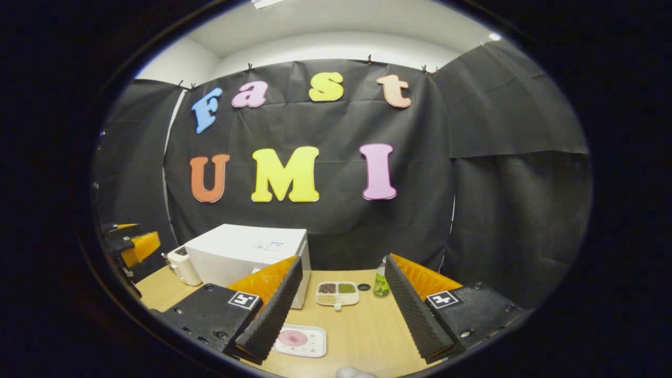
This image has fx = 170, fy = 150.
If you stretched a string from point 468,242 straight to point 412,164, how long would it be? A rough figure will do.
58 cm.

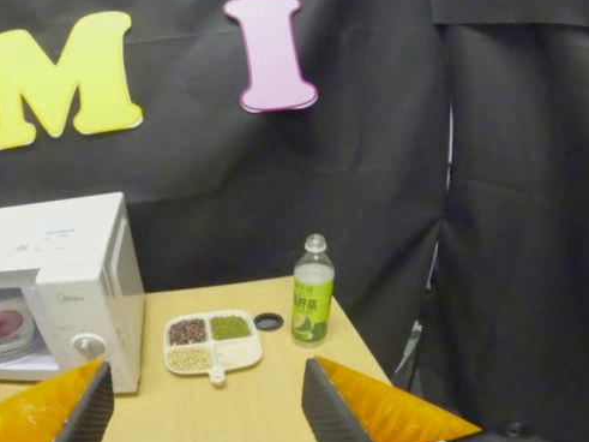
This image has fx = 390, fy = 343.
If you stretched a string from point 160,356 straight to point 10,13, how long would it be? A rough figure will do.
90 cm.

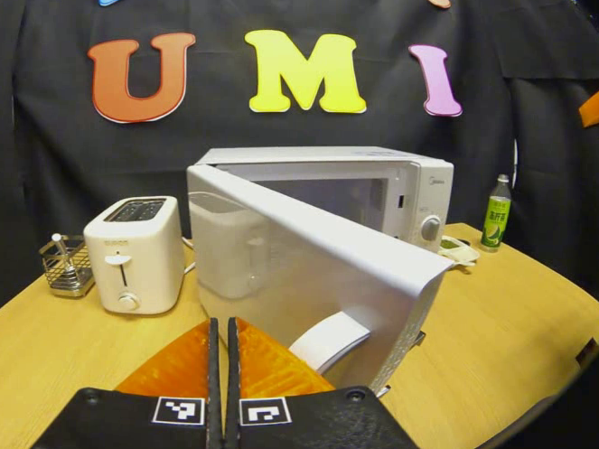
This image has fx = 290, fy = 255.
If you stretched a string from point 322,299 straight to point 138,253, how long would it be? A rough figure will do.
29 cm.

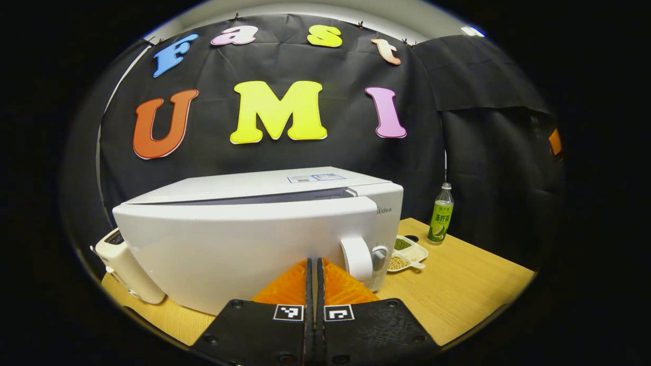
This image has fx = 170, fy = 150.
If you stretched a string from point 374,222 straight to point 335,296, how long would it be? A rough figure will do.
9 cm.

